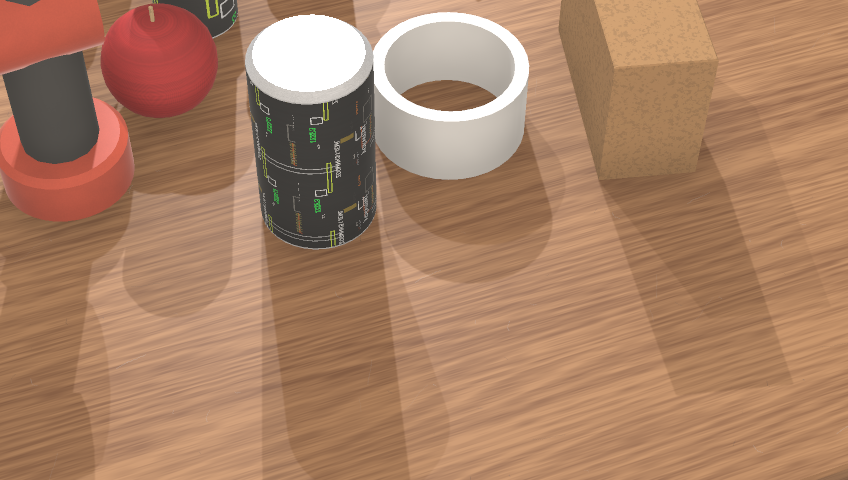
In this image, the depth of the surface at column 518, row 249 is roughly 85.1 centimeters.
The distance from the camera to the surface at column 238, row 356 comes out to 80.2 centimeters.
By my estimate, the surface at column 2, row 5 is 75.4 centimeters from the camera.
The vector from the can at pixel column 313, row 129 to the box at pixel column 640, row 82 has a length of 18.6 centimeters.
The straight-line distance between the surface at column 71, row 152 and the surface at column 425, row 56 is 22.2 centimeters.
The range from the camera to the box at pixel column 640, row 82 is 82.8 centimeters.
